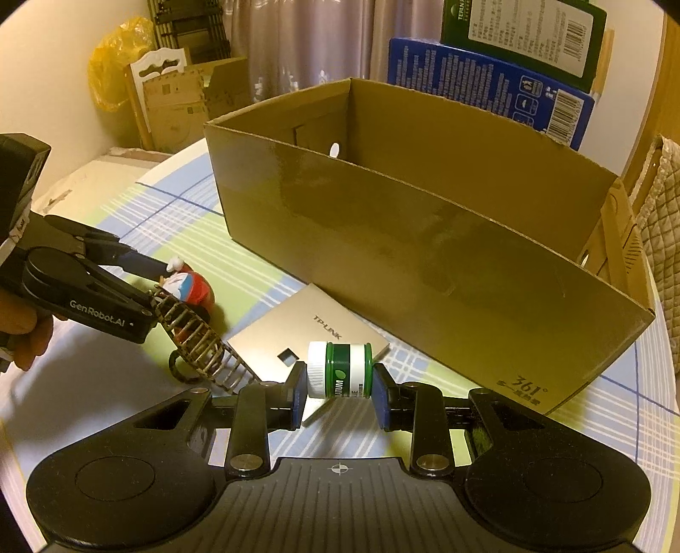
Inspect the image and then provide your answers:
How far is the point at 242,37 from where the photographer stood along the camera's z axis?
1.33m

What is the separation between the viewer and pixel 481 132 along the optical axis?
28.2 cm

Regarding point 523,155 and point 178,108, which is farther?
point 178,108

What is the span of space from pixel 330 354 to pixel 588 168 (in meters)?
0.30

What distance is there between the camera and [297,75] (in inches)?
54.93

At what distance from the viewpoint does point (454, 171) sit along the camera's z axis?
13.19 inches

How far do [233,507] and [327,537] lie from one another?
0.68 inches

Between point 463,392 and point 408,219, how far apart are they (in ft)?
0.43

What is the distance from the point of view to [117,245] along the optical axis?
8.48 inches

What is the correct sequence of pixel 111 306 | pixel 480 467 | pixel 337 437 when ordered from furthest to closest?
pixel 337 437 > pixel 111 306 > pixel 480 467

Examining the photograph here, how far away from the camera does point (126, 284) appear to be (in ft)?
0.53

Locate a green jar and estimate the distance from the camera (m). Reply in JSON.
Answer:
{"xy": [340, 370], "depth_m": 0.138}

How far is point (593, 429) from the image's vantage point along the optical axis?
18.1 centimetres

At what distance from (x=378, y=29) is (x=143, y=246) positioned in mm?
1330

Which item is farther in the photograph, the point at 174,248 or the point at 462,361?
the point at 174,248

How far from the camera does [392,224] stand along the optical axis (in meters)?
0.17

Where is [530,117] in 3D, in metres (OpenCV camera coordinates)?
(0.242, -0.224, 0.304)

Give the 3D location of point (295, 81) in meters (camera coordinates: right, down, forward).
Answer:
(-0.236, -1.146, 1.429)
